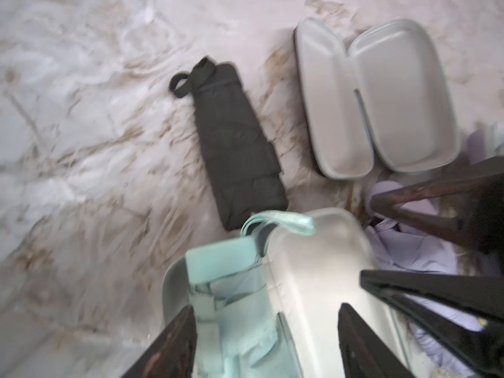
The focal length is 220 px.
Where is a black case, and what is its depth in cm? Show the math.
Location: (243, 167)
Opposite edges: (201, 151), (260, 127)
Apparent size = √((260 - 201)² + (151 - 127)²) = 64 px
True size ≈ 5.9 cm
Depth = focal length × true size / apparent size = 220 × 5.9 / 64 = 20.3 cm
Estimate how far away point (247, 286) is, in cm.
16.0
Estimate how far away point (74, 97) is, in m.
0.211
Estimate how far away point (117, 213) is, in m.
0.195
